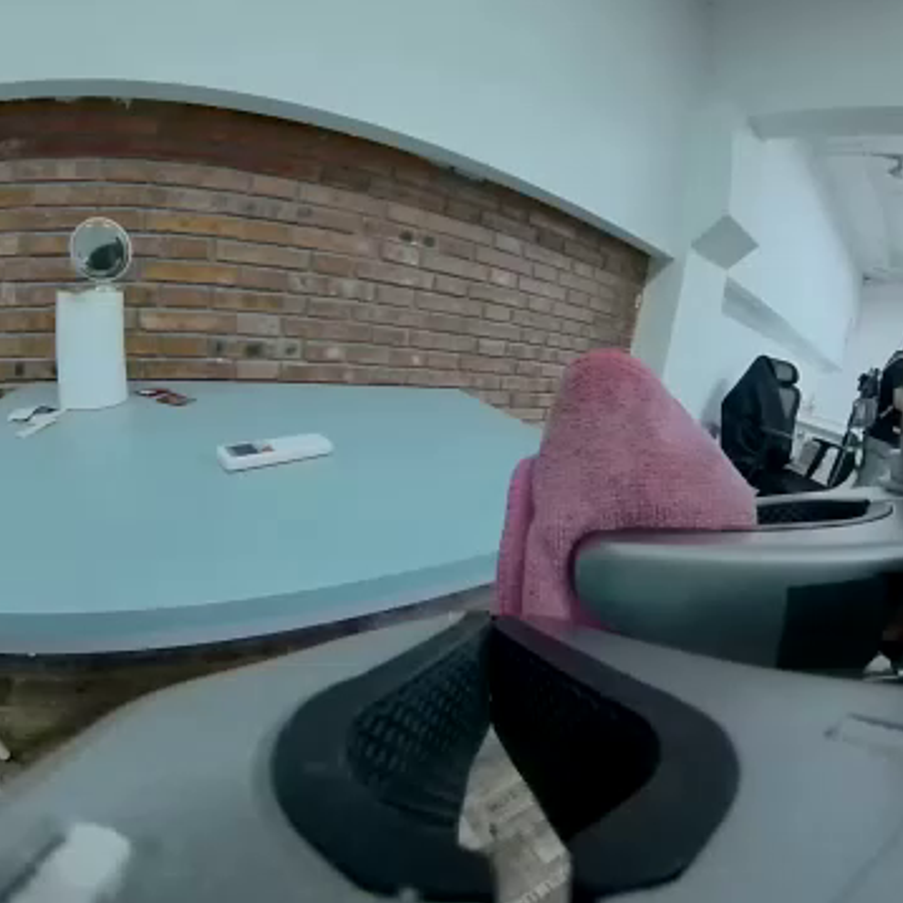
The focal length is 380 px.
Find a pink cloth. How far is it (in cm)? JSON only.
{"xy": [621, 460], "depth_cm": 11.0}
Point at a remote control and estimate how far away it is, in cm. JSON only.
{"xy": [253, 455], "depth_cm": 44.8}
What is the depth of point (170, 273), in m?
0.686
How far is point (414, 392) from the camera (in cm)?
105.2
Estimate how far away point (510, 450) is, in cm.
71.4
